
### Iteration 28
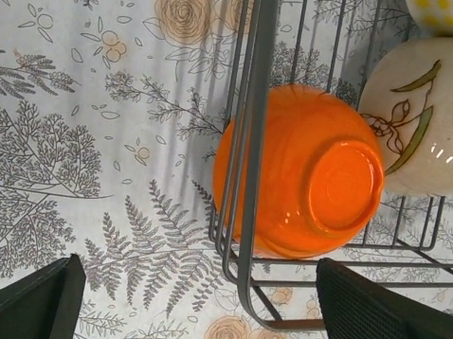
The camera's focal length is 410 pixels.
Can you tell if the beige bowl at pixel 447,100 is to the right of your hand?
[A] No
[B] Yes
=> B
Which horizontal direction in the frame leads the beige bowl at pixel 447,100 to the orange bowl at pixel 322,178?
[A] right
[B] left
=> B
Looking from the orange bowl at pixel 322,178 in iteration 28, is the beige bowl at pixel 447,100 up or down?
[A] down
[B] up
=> B

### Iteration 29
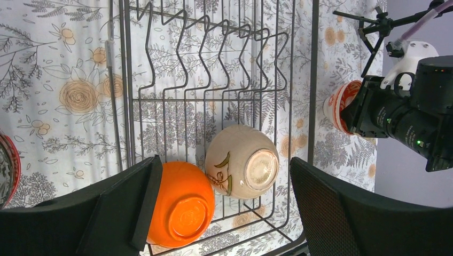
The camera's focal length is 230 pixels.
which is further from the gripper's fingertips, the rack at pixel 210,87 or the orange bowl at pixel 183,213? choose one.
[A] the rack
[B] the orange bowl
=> A
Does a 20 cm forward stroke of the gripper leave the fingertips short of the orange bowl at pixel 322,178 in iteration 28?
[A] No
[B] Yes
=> A
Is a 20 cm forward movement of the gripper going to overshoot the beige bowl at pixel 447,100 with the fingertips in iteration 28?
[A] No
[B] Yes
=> B
